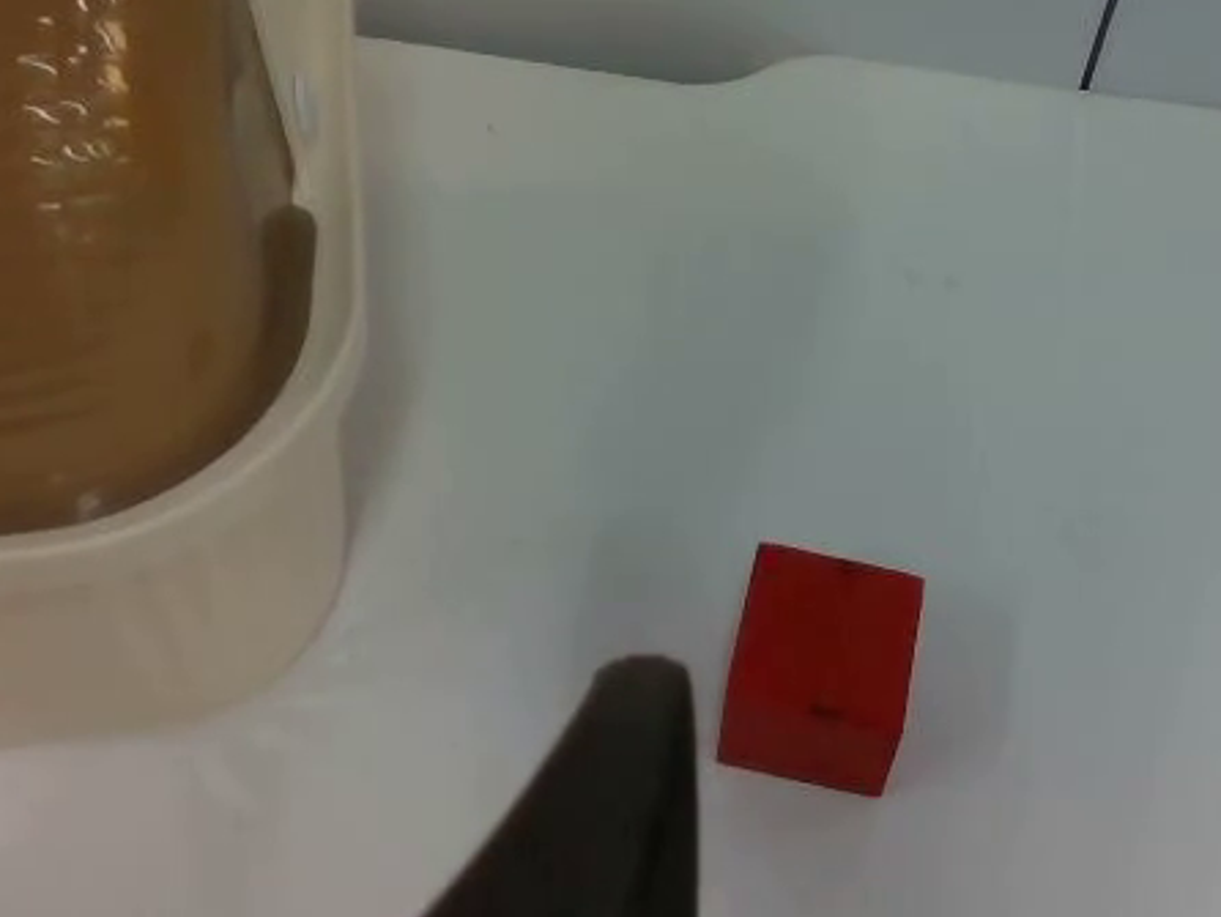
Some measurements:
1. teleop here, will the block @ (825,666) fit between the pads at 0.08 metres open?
yes
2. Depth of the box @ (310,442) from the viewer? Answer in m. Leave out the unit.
0.405
